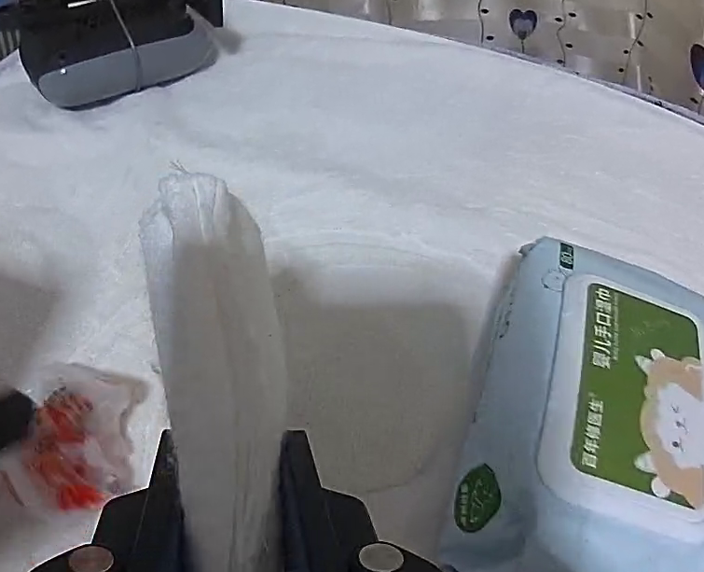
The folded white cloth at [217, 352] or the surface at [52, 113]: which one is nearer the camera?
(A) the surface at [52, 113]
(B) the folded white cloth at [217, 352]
B
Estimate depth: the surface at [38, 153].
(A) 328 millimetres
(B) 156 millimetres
A
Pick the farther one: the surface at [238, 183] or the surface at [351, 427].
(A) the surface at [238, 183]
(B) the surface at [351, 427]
A
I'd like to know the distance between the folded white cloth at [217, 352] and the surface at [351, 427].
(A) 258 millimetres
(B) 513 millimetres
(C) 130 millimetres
C
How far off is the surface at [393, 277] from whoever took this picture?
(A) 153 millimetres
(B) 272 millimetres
B
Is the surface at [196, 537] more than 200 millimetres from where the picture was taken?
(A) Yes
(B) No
B
